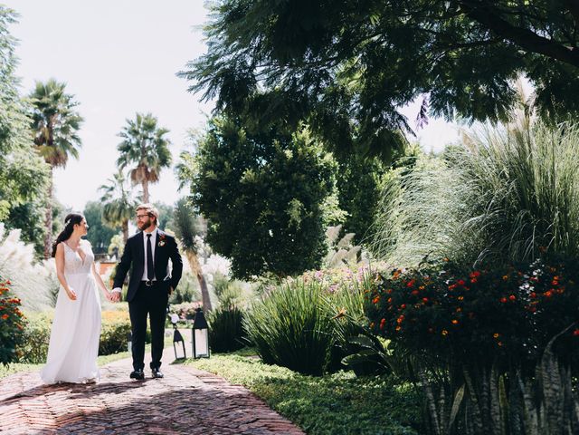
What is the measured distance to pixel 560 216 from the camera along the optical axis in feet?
21.3

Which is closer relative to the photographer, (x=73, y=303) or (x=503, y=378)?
(x=503, y=378)

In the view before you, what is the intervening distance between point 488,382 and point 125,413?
10.0ft

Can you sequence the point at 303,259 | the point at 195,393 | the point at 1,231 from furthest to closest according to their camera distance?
the point at 303,259
the point at 1,231
the point at 195,393

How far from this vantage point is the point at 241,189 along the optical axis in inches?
843

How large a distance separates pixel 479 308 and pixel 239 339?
26.0ft

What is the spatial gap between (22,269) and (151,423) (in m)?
8.48

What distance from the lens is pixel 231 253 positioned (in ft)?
72.6

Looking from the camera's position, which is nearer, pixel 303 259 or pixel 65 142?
pixel 303 259

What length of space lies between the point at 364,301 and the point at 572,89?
3.30 m

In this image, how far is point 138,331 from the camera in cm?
691

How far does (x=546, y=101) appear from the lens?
6.93 meters

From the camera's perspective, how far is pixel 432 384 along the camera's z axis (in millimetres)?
5207

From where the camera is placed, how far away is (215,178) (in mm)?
21484

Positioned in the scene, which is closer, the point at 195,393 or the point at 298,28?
the point at 298,28

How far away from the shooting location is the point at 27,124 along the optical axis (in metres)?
20.3

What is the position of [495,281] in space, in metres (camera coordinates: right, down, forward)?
(1.64, 0.51, 4.86)

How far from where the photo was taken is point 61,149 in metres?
33.8

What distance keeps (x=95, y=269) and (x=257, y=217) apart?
1445 centimetres

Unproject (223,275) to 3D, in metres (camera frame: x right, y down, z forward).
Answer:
(-2.53, 2.25, 23.58)

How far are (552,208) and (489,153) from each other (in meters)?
1.23

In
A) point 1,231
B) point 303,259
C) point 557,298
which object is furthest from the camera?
point 303,259

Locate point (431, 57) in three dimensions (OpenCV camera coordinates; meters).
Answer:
(1.57, -1.76, 6.74)
